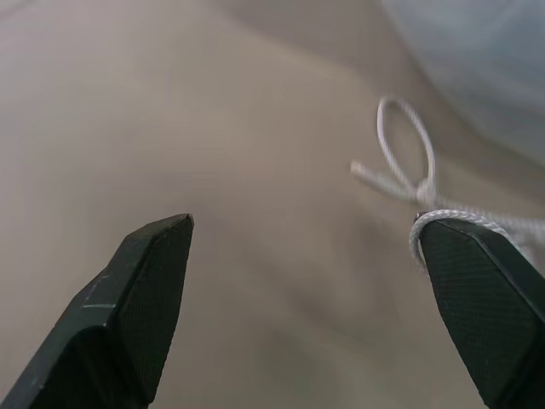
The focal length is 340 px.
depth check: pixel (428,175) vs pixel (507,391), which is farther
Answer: pixel (428,175)
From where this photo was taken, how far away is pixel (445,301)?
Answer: about 8.6 centimetres
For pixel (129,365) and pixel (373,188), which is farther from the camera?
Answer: pixel (373,188)
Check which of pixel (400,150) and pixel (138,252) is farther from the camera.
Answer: pixel (400,150)
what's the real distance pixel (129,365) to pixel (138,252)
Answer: about 2.1 centimetres
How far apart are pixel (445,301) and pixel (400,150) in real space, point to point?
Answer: about 8.2 centimetres
